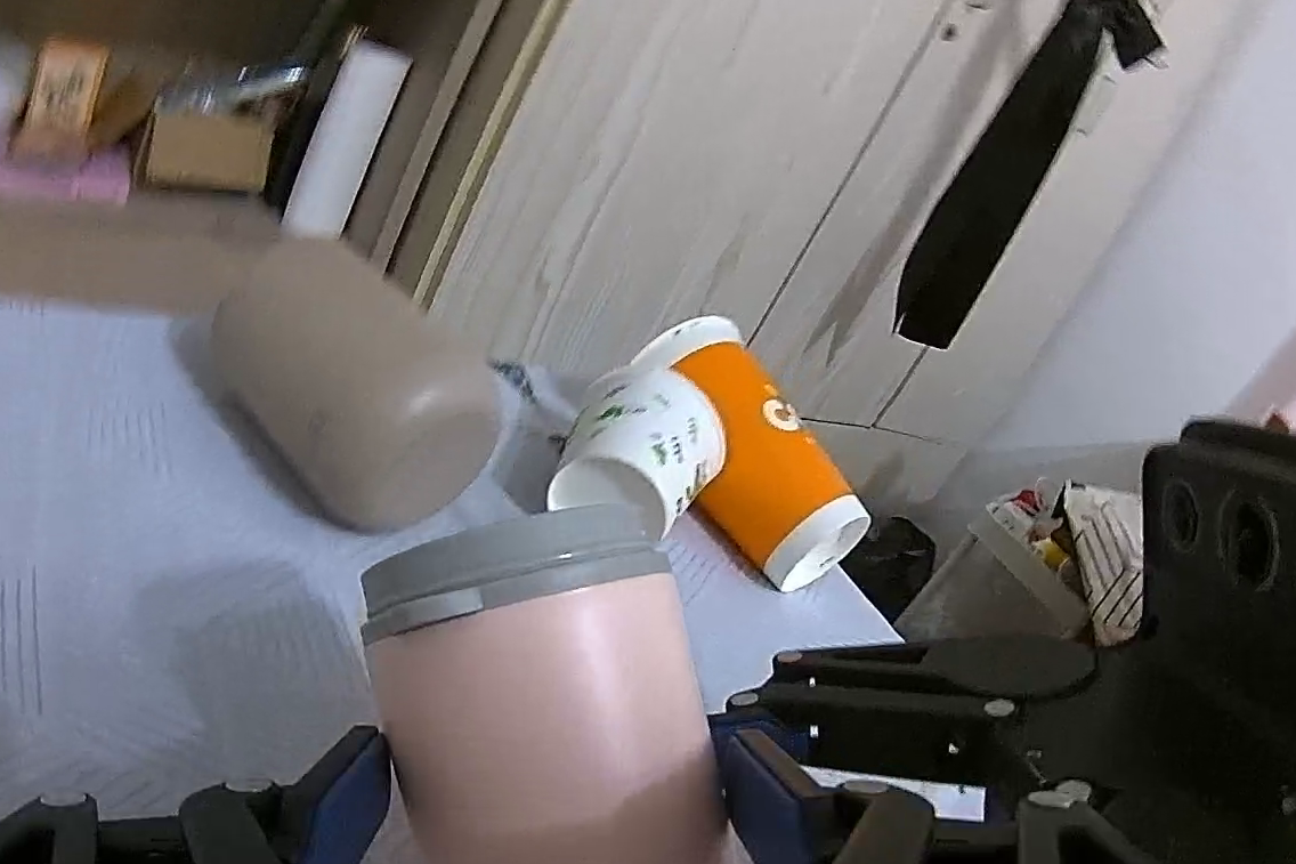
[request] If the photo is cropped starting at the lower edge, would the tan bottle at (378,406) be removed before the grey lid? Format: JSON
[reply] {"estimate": "no"}
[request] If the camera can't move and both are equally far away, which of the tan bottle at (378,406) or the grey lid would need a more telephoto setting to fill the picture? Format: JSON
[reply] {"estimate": "the grey lid"}
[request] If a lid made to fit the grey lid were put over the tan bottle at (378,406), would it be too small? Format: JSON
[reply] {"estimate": "yes"}
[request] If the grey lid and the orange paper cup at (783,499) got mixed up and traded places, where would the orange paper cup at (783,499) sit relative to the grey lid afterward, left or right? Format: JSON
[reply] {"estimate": "left"}
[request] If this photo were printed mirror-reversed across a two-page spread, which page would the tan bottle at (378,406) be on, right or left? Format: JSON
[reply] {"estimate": "right"}
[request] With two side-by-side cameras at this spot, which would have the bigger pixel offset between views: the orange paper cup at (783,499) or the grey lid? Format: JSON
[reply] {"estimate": "the grey lid"}
